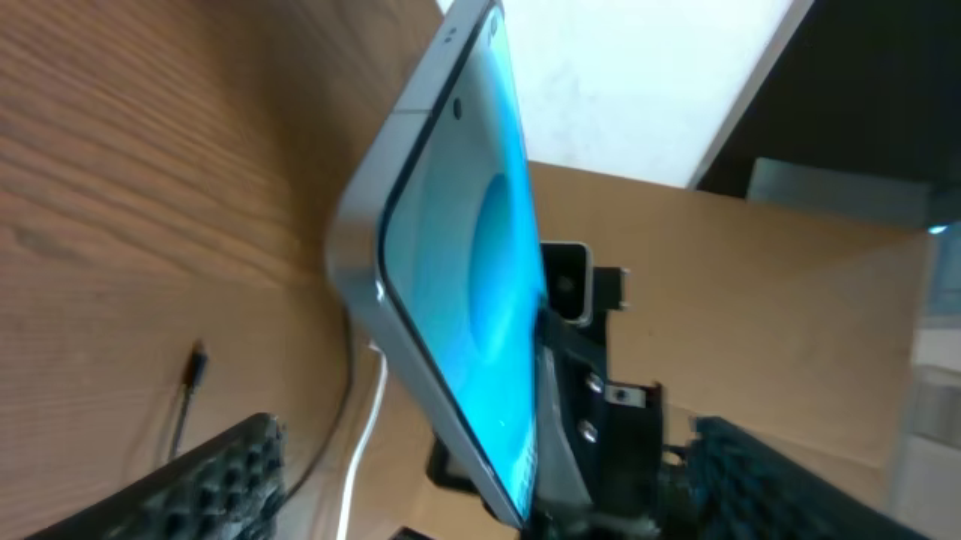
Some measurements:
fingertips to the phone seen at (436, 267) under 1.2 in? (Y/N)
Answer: N.
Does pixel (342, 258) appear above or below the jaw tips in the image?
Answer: Above.
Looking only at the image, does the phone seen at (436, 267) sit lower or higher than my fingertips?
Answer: Higher.
